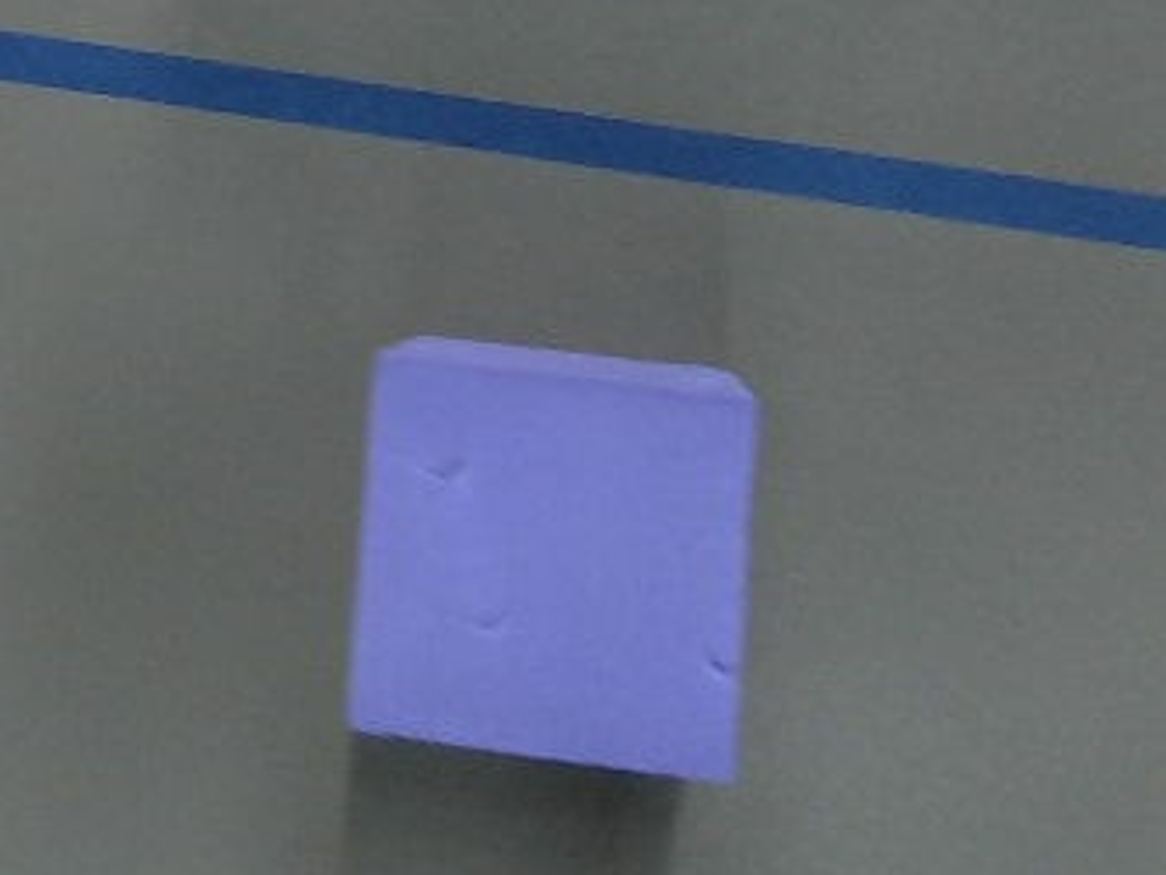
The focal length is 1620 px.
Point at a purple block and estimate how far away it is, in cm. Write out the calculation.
Position in the image: (551, 495)
Opposite edges: (361, 542), (745, 571)
Apparent span = sqrt((745 - 361)**2 + (571 - 542)**2) = 385 px
Real span ~ 6.1 cm
Depth = focal length * real span / apparent span = 1620 * 6.1 / 385 = 25.7 cm
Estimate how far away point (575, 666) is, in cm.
25.7
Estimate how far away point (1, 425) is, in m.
0.33
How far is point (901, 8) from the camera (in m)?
0.31
